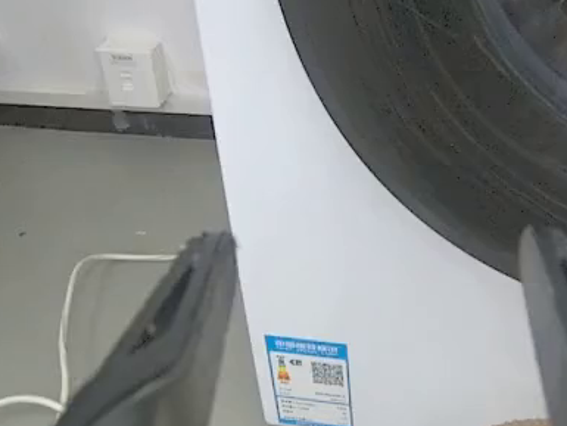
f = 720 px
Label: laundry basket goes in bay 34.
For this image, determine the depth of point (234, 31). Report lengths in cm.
43.8

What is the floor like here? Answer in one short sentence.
It is a plain, smooth grey floor.

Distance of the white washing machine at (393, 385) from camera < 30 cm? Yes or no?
no

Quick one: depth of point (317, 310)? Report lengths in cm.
55.5

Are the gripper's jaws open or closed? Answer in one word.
Open

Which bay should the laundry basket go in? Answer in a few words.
Bay 34

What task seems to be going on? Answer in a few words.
Reaching toward a washing machine

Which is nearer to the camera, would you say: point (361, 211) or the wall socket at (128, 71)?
point (361, 211)

